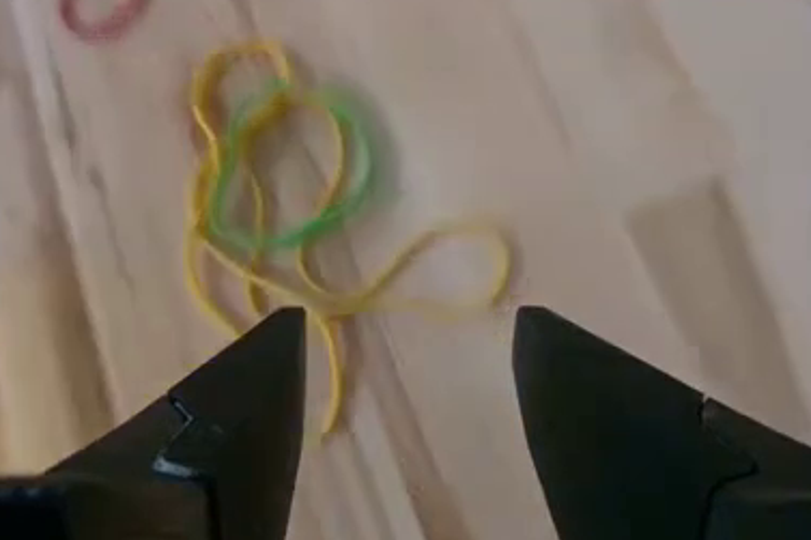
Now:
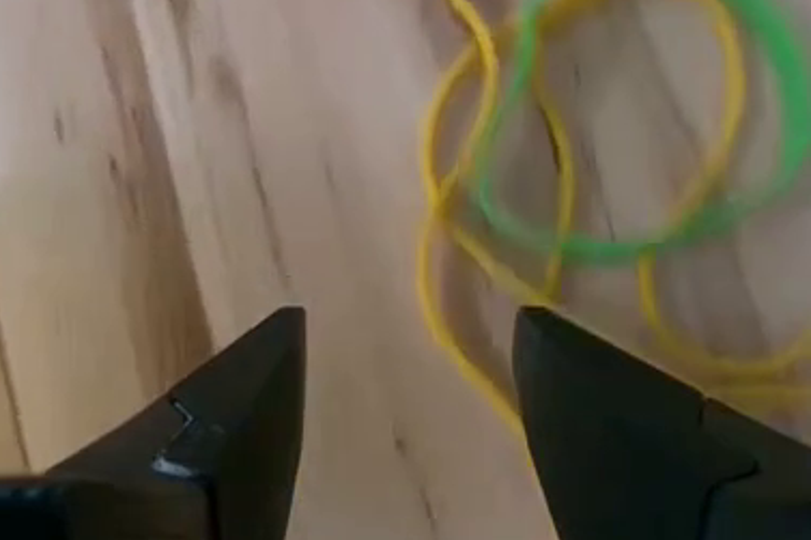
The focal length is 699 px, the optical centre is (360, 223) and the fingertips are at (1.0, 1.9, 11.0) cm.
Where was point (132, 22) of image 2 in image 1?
[46, 150]
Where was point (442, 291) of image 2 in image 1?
[203, 278]
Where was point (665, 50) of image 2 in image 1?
[308, 138]
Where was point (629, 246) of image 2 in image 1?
[292, 235]
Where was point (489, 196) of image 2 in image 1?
[222, 222]
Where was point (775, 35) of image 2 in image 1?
[359, 124]
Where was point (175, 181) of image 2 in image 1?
[70, 236]
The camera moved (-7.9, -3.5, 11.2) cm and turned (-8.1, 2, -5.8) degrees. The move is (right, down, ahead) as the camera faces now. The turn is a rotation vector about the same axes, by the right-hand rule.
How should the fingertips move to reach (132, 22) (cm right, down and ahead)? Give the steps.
Same point in image 1: (46, 150)
Lens distortion: small
Corrected for the turn = (46, 150) rotated by (8.1, -2, 5.8) degrees = (21, 11)
Shift in x = 21 - 132 = -111 px
Pixels from centre = 21 - 360 = -339 px
Depth = (focal length × move right - pixels from centre × move ahead) / shift = (699 × (-7.9) - (-339) × 11.2) / (-111) = (-5522.1 - (-3796.8)) / (-111) = -1725.3 / (-111) = 15.5 cm
Right of the camera = (x - centre x) × depth / focal length = (132 - 360) × 15.5 / 699 = -5.1 cm
Down from the camera = (y - centre y) × depth / focal length = (22 - 223) × 15.5 / 699 = -4.5 cm
Offset = (right, down, depth) - fingertips = (-5.1, -4.5, 15.5) - (1.0, 1.9, 11.0) = (-6.1, -6.4, 4.5) cm
Between the fingers? no
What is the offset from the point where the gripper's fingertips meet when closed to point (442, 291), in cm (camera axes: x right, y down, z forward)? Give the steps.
Same point in image 1: (203, 278)
Lens distortion: small
Corrected for the turn = (203, 278) rotated by (8.1, -2, 5.8) degrees = (177, 162)
Shift in x = 177 - 442 = -265 px
Pixels from centre = 177 - 360 = -183 px
Depth = (focal length × move right - pixels from centre × move ahead) / shift = (699 × (-7.9) - (-183) × 11.2) / (-265) = (-5522.1 - (-2049.6)) / (-265) = -3472.5 / (-265) = 13.1 cm
Right of the camera = (x - centre x) × depth / focal length = (442 - 360) × 13.1 / 699 = 1.5 cm
Down from the camera = (y - centre y) × depth / focal length = (291 - 223) × 13.1 / 699 = 1.3 cm
Offset = (right, down, depth) - fingertips = (1.5, 1.3, 13.1) - (1.0, 1.9, 11.0) = (0.5, -0.6, 2.1) cm
Between the fingers? no
